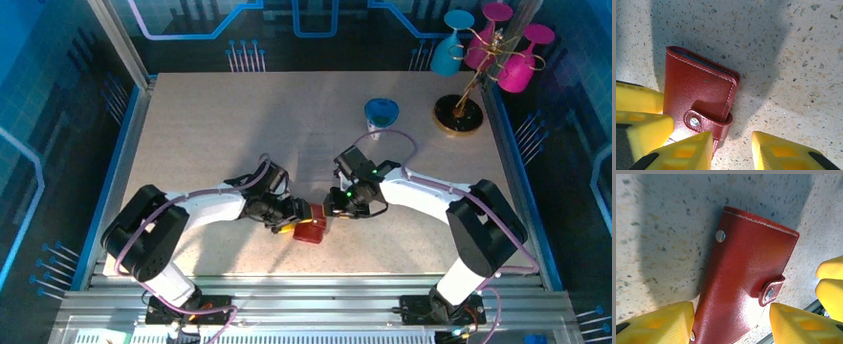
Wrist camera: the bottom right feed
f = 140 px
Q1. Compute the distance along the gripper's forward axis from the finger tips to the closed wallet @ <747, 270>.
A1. 0.6 cm

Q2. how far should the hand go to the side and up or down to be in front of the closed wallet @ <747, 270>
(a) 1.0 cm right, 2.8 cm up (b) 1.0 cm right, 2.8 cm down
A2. a

